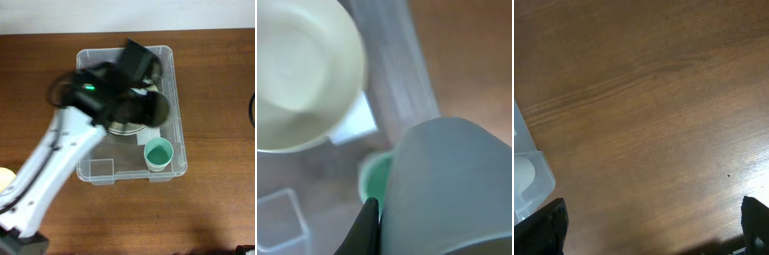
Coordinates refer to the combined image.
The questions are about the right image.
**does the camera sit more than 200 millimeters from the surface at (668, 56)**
Yes.

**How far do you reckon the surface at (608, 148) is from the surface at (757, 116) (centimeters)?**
The distance is about 26 centimeters.

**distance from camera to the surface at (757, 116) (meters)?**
Close to 0.38 meters.

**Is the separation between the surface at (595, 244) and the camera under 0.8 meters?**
Yes.

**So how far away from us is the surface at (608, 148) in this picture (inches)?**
I'd say 16 inches.

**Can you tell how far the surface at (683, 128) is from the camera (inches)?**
It's 15 inches away.

